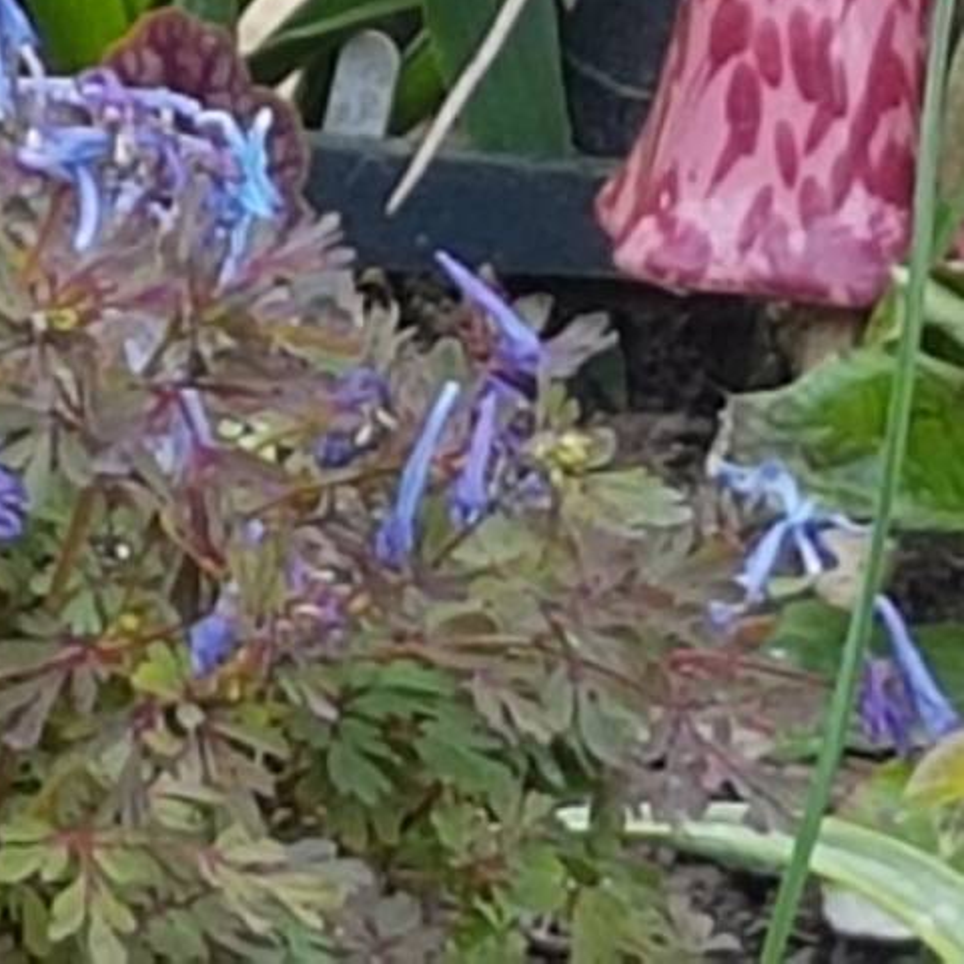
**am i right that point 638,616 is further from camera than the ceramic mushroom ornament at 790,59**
no

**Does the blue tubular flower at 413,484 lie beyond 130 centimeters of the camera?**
no

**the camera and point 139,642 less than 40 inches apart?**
yes

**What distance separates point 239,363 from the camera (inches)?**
30.0

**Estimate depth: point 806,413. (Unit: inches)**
36.7

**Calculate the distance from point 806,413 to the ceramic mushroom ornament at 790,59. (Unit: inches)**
2.8

